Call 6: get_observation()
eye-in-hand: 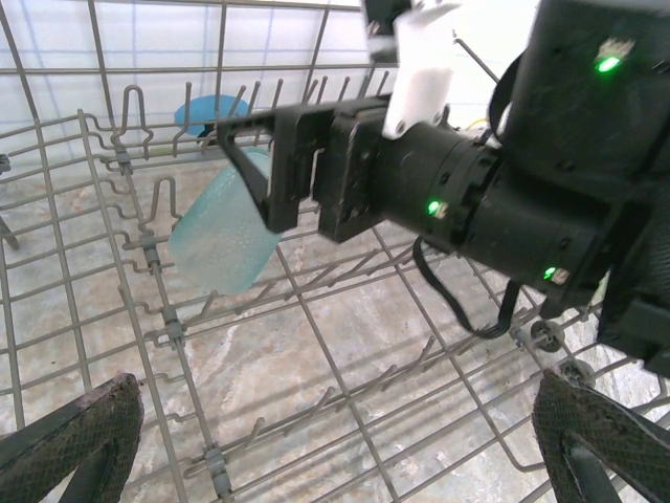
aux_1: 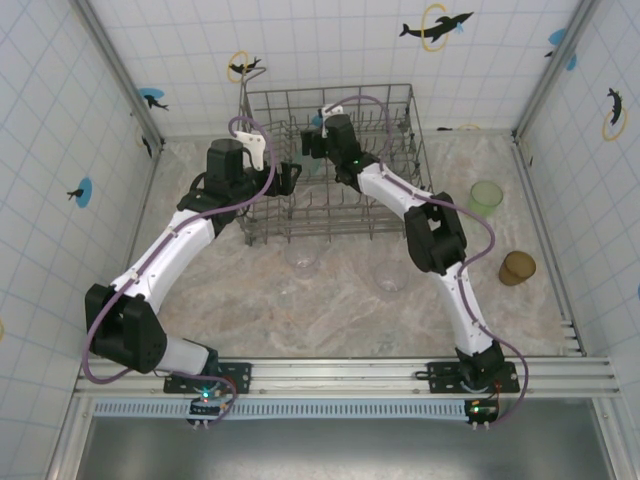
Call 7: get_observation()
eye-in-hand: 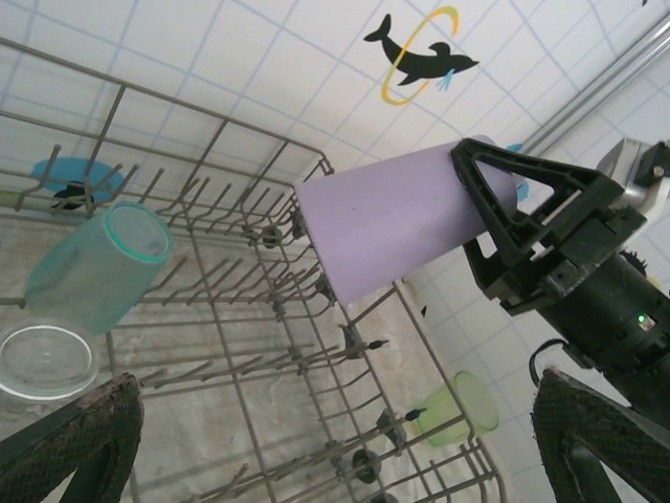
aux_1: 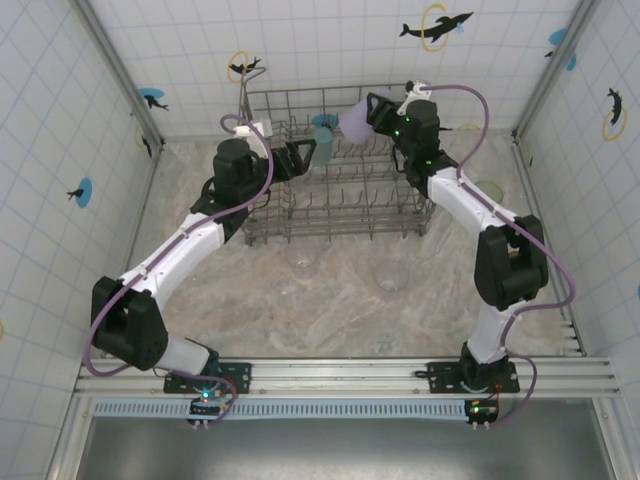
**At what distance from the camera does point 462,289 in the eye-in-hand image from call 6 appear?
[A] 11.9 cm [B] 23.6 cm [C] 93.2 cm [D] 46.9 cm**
[D]

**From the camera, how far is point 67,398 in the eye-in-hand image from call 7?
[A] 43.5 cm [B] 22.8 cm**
[B]

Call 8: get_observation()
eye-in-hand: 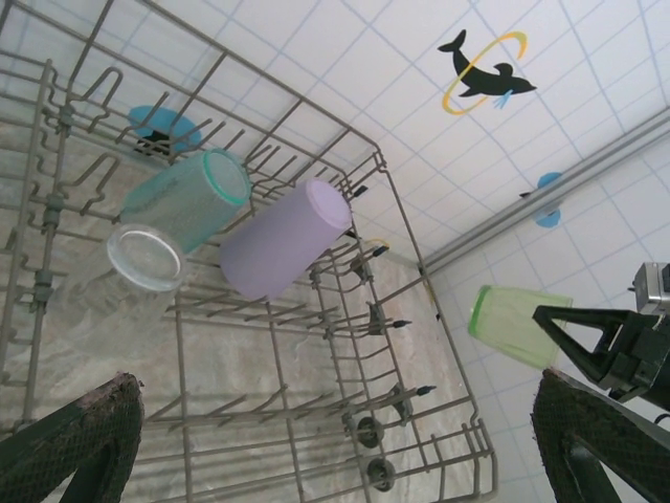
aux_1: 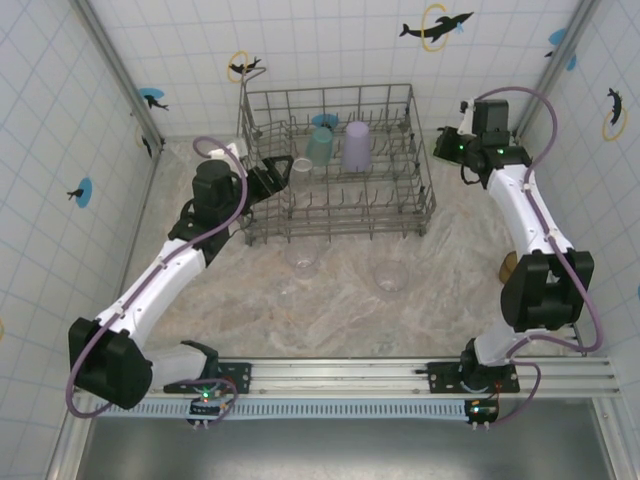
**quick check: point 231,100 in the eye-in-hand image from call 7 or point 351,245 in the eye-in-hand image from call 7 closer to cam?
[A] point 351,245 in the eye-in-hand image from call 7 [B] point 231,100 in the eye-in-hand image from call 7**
[A]

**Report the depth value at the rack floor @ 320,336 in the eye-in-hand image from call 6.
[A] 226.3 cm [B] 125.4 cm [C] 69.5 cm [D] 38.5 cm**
[D]

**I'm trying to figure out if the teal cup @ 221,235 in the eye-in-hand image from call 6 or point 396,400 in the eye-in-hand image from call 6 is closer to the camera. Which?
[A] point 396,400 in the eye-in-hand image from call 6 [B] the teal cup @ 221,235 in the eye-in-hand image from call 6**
[B]

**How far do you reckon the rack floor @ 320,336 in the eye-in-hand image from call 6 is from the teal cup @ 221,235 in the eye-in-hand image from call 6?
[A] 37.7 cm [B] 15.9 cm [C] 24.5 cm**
[B]

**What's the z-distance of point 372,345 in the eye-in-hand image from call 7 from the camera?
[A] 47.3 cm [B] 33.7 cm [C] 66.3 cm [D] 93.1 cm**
[A]

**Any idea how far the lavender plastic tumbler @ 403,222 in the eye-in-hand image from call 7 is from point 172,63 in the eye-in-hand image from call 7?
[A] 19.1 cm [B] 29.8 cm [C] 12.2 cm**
[B]

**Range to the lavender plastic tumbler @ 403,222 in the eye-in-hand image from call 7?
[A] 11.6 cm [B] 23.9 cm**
[B]

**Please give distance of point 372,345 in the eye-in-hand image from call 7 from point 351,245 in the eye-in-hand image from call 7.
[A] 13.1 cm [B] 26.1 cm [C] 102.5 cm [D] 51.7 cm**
[B]

